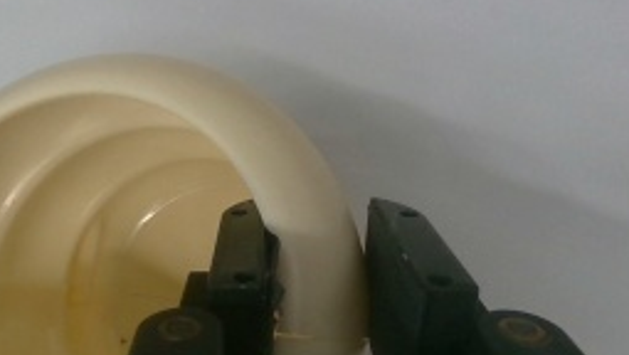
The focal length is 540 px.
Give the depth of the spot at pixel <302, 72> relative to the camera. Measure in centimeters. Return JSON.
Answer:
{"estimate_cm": 20.1}
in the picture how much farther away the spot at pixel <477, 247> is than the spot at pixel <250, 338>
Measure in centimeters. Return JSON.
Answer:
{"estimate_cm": 11.5}
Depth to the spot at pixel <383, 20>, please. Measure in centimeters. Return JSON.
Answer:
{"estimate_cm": 20.1}
